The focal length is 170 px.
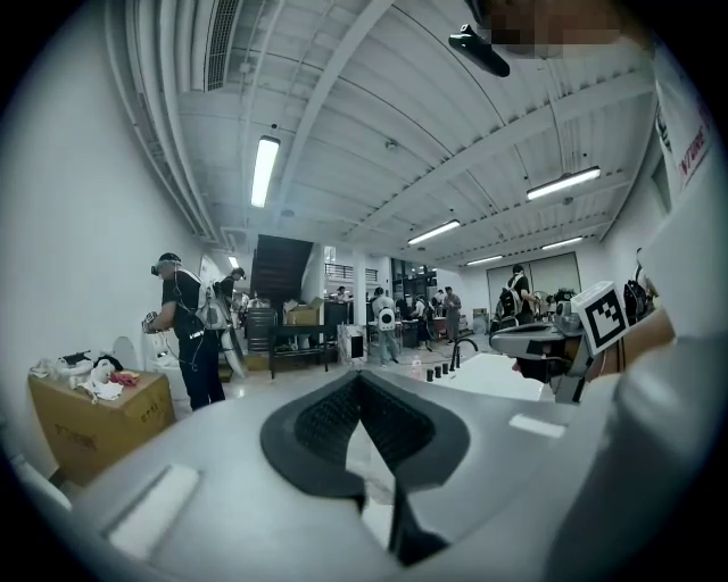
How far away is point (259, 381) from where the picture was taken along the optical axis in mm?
2211

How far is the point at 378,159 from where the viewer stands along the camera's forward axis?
5.979 feet

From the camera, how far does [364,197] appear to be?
259.1 cm

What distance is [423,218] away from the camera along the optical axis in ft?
10.537

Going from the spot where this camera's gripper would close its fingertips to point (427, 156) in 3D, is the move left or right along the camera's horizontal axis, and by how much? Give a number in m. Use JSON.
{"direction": "right", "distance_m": 0.826}

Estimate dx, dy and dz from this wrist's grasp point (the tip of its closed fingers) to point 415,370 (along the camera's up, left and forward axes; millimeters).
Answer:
(-485, -362, 924)

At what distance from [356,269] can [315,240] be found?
1180mm

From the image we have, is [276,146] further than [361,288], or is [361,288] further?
[361,288]

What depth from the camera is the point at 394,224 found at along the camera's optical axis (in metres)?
3.483

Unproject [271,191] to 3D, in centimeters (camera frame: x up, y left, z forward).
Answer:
(145.8, 132.3, 221.6)

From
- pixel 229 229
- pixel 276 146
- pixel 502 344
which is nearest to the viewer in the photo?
pixel 502 344

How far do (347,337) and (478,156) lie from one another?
3423 millimetres

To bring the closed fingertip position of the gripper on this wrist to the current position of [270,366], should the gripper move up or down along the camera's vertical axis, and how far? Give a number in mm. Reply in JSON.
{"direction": "down", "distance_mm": 1375}

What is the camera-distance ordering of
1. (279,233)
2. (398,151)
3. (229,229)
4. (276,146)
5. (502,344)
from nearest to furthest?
(502,344) < (276,146) < (398,151) < (229,229) < (279,233)

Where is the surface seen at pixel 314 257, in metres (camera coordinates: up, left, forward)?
(0.780, 1.134, 4.222)

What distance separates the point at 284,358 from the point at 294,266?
2.356 metres

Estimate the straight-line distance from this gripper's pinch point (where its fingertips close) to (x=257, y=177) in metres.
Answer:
2.198

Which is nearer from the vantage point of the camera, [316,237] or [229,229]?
[229,229]

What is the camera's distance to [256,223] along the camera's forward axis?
2995 millimetres

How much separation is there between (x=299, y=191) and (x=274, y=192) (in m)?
0.385

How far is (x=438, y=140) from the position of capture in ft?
4.809

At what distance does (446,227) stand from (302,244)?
318.3 cm

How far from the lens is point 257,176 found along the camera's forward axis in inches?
59.07

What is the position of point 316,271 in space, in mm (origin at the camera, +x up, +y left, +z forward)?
(408, 1012, 3995)

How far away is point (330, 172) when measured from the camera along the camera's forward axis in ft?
6.608

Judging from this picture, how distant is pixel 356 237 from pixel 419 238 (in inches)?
53.08

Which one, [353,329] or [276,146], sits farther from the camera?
[353,329]
